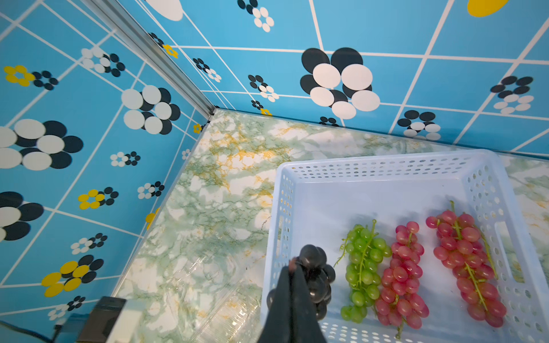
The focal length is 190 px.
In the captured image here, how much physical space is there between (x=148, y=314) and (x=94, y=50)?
549 millimetres

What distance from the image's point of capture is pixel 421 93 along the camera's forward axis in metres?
0.332

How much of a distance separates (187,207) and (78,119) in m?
0.289

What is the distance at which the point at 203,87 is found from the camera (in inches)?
22.67

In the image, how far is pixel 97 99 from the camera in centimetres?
43.2

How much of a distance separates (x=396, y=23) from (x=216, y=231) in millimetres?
489

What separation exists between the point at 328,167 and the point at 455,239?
218 mm

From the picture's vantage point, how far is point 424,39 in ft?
0.868

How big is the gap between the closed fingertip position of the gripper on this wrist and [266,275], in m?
0.239

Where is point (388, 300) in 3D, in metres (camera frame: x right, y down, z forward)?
(0.152, 0.184, 0.284)

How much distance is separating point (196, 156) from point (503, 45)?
2.108ft

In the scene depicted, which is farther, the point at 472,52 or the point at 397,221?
the point at 397,221

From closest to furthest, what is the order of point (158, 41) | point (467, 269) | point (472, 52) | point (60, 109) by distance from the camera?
1. point (472, 52)
2. point (467, 269)
3. point (60, 109)
4. point (158, 41)

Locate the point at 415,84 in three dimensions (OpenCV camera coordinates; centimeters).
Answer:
(22.0, -13.1, 32.4)

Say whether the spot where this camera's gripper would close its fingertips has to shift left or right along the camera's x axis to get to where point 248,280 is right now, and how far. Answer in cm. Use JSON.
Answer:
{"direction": "left", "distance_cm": 7.4}

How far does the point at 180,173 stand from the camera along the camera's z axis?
22.86 inches

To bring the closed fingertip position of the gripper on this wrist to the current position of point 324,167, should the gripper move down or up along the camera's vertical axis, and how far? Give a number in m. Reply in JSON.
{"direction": "up", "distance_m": 0.051}

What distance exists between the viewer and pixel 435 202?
1.110 feet

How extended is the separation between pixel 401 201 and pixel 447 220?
0.070m

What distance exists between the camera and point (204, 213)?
482mm

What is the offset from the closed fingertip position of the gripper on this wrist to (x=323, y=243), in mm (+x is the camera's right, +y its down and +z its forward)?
(73, 86, 273)

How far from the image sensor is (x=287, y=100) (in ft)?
1.558

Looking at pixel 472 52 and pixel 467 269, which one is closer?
pixel 472 52

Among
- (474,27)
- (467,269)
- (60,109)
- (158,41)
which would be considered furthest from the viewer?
(158,41)

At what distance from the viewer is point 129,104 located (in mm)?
485

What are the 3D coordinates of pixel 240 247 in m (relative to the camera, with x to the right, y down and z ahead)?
(-0.098, 0.162, 0.418)

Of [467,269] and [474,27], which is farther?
[467,269]
